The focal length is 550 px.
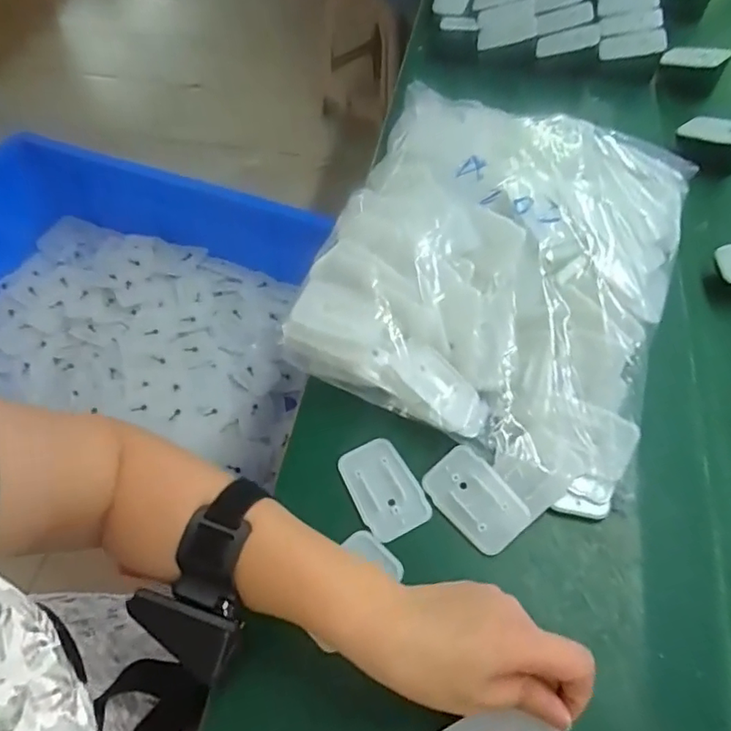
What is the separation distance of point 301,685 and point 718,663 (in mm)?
247

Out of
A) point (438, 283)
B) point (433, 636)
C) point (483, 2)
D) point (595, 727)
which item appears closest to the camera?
point (433, 636)

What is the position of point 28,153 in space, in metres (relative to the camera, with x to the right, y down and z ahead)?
(-0.437, -0.275, 0.714)

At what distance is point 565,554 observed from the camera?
0.358 meters

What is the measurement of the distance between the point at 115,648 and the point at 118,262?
1.752 feet

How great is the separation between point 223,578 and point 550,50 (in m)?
0.625

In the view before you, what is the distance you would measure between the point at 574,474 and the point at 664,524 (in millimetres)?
67

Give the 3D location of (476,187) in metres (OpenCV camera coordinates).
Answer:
(0.086, -0.137, 0.424)

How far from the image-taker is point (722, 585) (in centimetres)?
34.9

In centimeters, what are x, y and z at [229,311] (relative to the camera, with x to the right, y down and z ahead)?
(-18.5, -7.3, 74.9)

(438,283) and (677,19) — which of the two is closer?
(438,283)

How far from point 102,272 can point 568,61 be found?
63.7 cm

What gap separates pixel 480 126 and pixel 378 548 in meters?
0.345

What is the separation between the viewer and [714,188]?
0.533 meters

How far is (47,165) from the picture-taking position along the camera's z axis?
2.386ft

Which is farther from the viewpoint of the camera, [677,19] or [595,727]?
[677,19]

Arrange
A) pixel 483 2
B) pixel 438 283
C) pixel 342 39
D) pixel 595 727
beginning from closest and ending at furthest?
pixel 595 727
pixel 438 283
pixel 483 2
pixel 342 39

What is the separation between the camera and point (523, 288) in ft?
1.336

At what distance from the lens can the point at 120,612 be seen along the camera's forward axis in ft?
1.374

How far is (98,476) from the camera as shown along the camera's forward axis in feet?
0.962

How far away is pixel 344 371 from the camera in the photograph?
0.402m

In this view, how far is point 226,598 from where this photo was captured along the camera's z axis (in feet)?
0.996

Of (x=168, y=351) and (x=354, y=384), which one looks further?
(x=168, y=351)
